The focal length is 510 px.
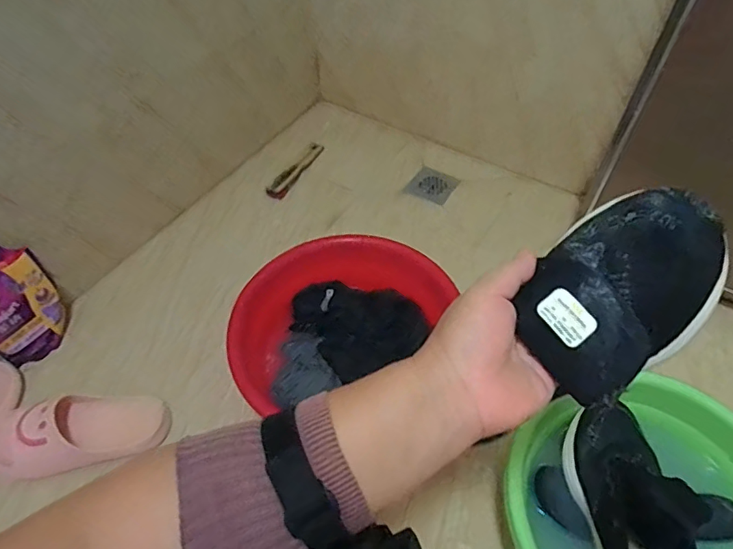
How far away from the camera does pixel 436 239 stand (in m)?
1.038

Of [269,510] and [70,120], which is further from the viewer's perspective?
[70,120]

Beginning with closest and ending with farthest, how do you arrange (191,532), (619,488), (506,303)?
(191,532) → (506,303) → (619,488)

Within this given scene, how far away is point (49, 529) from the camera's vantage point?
25.8 cm

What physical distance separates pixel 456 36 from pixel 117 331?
2.888 ft

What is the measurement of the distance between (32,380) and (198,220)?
0.416 meters

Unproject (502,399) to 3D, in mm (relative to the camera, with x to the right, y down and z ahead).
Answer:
(77, 71, 292)

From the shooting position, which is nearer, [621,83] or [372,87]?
[621,83]

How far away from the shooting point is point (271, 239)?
106.9 centimetres

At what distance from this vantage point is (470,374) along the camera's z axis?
290 millimetres

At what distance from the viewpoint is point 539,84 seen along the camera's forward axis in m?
1.017

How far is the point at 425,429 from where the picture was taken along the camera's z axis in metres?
0.285

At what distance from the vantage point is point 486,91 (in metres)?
1.075

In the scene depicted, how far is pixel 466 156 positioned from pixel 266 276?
60.5 centimetres

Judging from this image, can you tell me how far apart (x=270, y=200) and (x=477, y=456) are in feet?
2.204

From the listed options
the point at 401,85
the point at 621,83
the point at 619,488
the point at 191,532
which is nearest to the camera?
the point at 191,532

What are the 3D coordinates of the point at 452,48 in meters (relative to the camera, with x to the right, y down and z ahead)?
(0.179, -0.472, 1.050)

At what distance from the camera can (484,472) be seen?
0.787 metres

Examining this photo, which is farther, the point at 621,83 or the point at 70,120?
the point at 621,83

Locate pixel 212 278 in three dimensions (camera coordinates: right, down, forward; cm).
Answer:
(-30.9, 0.7, 103.5)

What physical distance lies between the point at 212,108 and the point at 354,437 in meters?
0.986

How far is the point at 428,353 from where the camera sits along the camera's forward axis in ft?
0.988

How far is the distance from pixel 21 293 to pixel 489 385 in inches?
32.41
